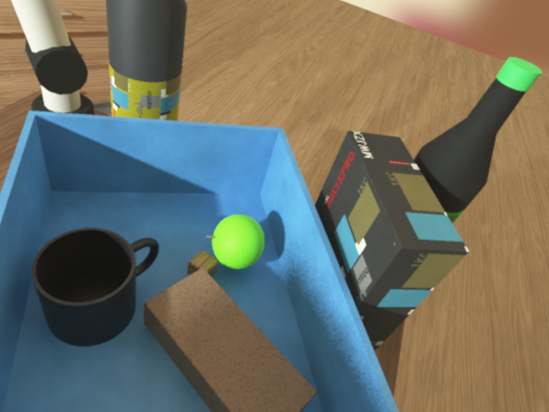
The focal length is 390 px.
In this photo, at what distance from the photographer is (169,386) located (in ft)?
1.22

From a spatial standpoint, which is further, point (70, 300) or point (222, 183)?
point (222, 183)

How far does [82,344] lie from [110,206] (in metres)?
0.19

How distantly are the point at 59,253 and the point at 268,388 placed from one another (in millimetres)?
240

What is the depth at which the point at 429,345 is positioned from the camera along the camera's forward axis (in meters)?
1.44

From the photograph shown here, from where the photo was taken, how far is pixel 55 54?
499 mm

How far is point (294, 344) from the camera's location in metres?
0.43

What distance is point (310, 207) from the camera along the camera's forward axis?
0.42m

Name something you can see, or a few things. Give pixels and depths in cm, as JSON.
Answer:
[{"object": "block", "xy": [203, 263], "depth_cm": 45.0}, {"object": "box", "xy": [227, 361], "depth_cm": 35.9}, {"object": "mug", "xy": [88, 278], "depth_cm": 42.4}]

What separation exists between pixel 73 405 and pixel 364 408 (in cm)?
25.3

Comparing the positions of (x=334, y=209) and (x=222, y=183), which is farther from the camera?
(x=222, y=183)

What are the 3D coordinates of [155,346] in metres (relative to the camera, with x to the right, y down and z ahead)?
(-0.122, 0.143, 0.395)

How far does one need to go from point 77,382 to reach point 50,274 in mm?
106

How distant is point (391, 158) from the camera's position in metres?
0.39

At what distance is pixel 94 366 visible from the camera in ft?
1.21

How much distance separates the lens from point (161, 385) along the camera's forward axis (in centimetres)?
37.1

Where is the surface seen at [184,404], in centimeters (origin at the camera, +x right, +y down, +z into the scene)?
(-8.4, 18.6, 36.4)
